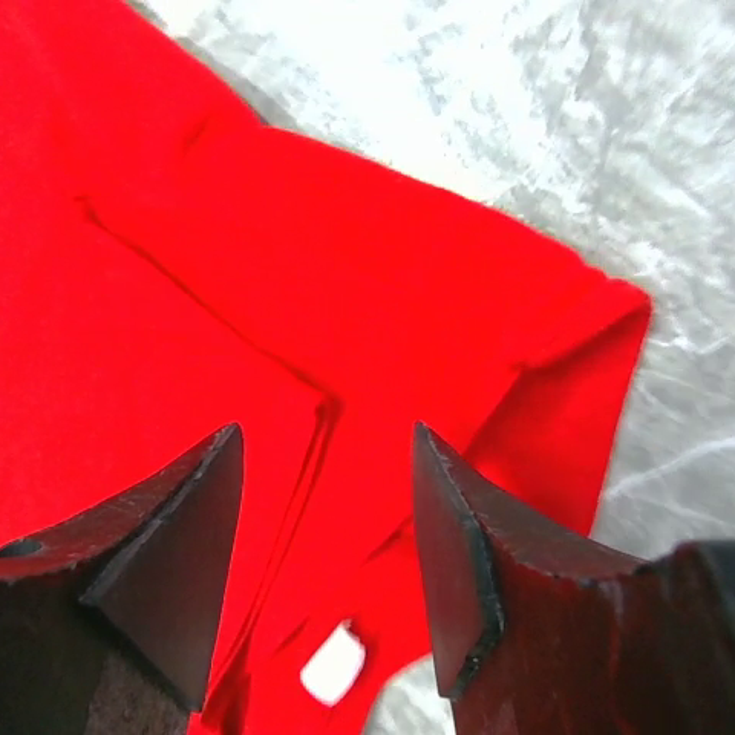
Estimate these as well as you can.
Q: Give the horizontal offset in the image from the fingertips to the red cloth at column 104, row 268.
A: Left 9.8 cm.
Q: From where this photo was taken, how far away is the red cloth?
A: 25.6 cm.
